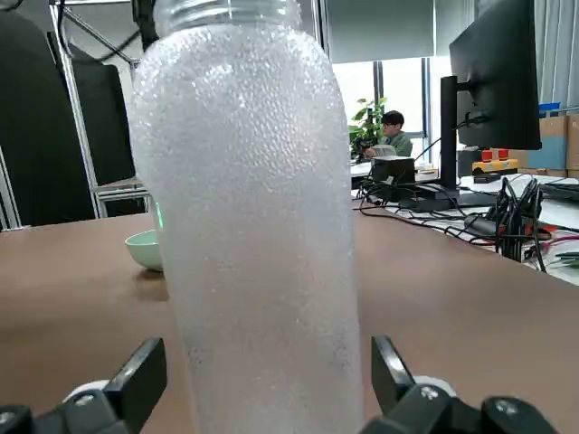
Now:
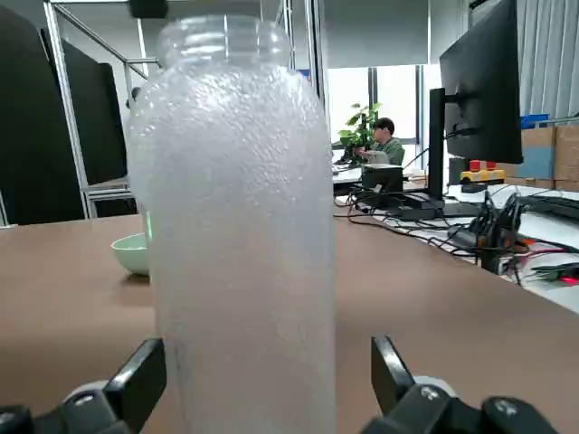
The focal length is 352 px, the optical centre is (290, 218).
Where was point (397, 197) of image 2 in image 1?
[410, 188]
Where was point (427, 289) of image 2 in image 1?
[448, 278]
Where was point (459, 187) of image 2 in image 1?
[471, 178]
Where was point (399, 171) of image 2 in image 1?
[410, 162]
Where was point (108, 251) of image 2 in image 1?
[121, 248]
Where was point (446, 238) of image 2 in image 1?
[463, 227]
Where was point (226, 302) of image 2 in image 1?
[261, 280]
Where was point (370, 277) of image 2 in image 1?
[388, 267]
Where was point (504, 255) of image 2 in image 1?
[525, 242]
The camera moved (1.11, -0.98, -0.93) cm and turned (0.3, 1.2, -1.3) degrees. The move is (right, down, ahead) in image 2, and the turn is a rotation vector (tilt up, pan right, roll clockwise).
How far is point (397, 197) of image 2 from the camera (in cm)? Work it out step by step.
In image 1: (410, 188)
Lens distortion: small
Without the rotation = (410, 188) rotated by (-0.3, -1.2, 1.3) degrees = (402, 193)
Shift in x = 402 - 397 = 5 px, too small to triangulate
Depth ≈ 99.0 cm
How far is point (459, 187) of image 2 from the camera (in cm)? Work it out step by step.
In image 1: (471, 178)
Lens distortion: small
Without the rotation = (471, 178) rotated by (-0.3, -1.2, 1.3) degrees = (463, 184)
Shift in x = 463 - 459 = 4 px, too small to triangulate
Depth ≈ 138.0 cm
